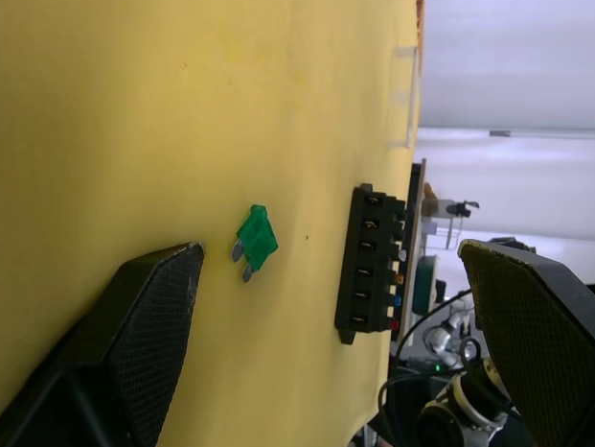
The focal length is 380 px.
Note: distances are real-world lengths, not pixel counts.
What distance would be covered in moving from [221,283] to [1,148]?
0.064 m

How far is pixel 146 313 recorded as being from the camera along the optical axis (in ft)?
0.216

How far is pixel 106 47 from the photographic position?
70 mm

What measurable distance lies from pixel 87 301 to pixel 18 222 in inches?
0.70

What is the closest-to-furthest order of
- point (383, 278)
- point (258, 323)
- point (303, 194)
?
point (258, 323), point (303, 194), point (383, 278)

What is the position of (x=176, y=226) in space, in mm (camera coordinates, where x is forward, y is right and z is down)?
(89, -29, 1)

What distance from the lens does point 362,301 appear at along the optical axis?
243mm

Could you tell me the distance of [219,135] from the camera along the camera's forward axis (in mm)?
102

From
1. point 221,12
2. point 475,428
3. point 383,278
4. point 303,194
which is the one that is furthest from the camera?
point 475,428

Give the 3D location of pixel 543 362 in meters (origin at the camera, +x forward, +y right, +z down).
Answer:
(0.067, 0.044, 0.025)

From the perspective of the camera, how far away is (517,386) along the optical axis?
0.074m

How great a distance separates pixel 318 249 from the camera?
0.637 ft

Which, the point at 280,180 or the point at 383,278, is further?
the point at 383,278

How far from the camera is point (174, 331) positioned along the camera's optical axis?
78mm

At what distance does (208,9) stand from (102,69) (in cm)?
3.9

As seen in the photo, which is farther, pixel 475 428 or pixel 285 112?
pixel 475 428

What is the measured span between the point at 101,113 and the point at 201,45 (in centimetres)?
3.7

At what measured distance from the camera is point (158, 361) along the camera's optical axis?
0.070 m

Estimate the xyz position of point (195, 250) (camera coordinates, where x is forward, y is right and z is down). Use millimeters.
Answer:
(89, -24, 7)

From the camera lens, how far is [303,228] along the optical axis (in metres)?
0.169

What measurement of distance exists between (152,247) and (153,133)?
0.081 ft

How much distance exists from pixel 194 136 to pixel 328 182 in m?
0.111

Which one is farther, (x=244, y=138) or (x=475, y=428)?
(x=475, y=428)
